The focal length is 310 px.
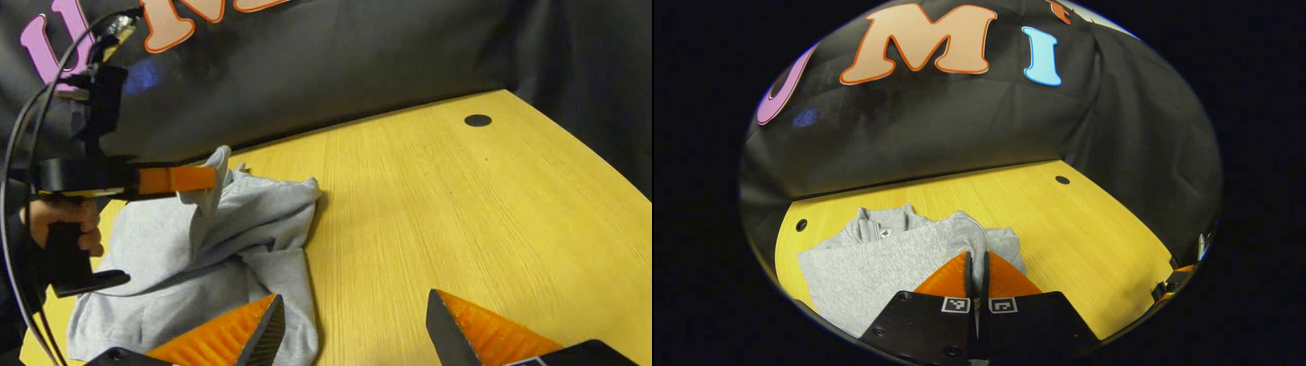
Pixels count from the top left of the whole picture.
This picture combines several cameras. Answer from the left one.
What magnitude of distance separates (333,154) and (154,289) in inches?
16.31

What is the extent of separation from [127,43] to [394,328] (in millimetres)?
807

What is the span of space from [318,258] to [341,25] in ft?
1.682

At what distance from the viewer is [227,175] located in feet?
1.878

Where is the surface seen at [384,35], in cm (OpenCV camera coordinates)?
(11.9, -35.2, 56.0)

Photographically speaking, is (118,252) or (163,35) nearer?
(118,252)

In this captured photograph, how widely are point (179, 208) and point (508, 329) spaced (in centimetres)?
47.5

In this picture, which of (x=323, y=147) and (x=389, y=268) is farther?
(x=323, y=147)

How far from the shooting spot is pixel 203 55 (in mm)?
584

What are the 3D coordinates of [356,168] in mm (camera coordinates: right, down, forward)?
(51, -29, 512)

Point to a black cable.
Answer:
[4, 181]

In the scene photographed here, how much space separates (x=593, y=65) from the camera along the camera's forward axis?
1.529 ft

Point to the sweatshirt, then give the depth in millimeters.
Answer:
(215, 241), 376 millimeters

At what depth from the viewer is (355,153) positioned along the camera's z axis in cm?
55.6

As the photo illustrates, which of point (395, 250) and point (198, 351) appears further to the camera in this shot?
point (395, 250)

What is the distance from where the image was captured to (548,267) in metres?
0.238

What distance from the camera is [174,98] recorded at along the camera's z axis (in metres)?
0.642

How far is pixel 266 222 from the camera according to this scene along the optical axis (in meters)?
0.397

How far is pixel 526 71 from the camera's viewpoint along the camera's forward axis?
576 millimetres

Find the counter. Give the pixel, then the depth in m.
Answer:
[500, 221], 0.314 m
